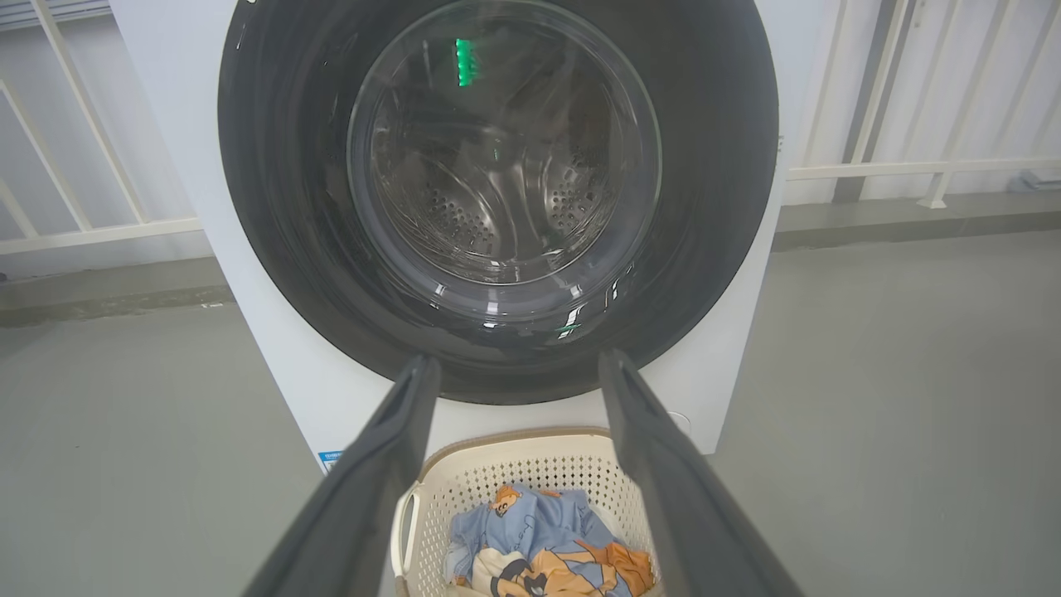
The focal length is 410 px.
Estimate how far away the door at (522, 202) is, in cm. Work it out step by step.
True span ≈ 46.2 cm
Endpoints: (234, 202), (763, 202)
Span in the image = 763 - 234 = 529 px
Distance from the camera = focal length * true span / span in the image = 410 * 46.2 / 529 = 35.8 cm
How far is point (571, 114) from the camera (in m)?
0.398
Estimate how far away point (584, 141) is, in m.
0.414
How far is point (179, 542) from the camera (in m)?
0.551
